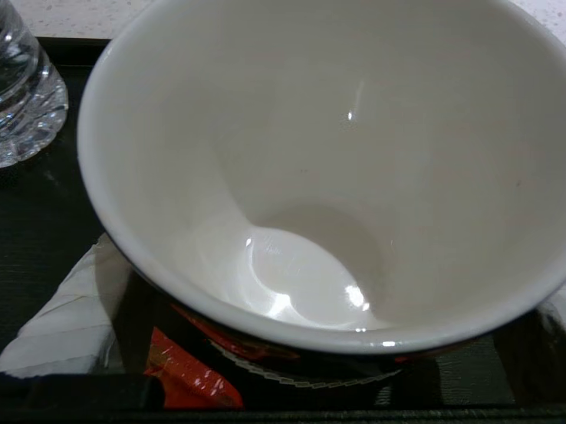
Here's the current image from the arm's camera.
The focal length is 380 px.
Prompt: The point at [408, 182]: more than 4.9 centimetres from the lens or not?
Response: yes

Prompt: How far back from the lens is the black mug at [347, 177]?
Response: About 13.2 centimetres.

Prompt: Find the difference in distance from the camera, the red sachet at [187, 377] versus the point at [85, 341].
Response: 6.2 centimetres farther.

